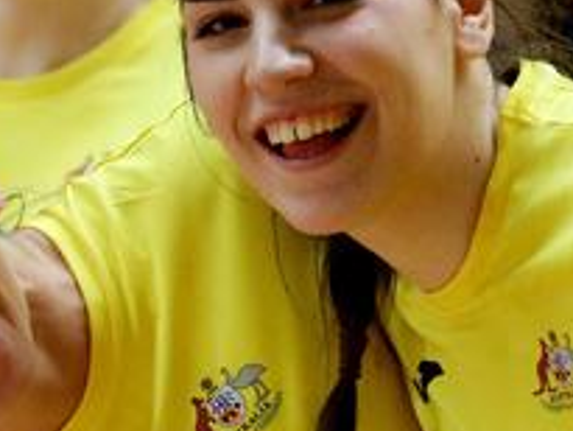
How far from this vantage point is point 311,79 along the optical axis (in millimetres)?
5362

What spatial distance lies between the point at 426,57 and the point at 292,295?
1.71 ft

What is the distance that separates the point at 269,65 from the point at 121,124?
1.41m

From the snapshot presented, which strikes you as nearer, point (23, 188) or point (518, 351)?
point (518, 351)

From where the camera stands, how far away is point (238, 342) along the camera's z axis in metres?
5.91

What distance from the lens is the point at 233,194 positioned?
6.00 metres

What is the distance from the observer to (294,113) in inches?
211

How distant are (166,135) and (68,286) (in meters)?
0.32

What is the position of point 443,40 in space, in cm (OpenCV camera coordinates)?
(15, -17, 557)

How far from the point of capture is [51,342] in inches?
231

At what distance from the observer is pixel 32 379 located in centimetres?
580

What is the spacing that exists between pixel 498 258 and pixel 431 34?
9.1 inches

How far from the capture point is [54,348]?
5.86 metres

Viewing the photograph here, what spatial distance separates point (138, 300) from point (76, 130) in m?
0.86

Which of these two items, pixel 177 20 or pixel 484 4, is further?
pixel 177 20

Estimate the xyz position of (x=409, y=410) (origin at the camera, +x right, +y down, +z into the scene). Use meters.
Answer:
(0.13, 0.20, 5.92)

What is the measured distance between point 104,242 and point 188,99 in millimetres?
456

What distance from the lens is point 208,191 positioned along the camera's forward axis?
6.02 meters

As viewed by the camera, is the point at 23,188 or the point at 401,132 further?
the point at 23,188

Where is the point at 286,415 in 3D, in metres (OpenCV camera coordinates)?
(0.00, 0.20, 5.86)

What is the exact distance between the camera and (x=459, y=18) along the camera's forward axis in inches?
223
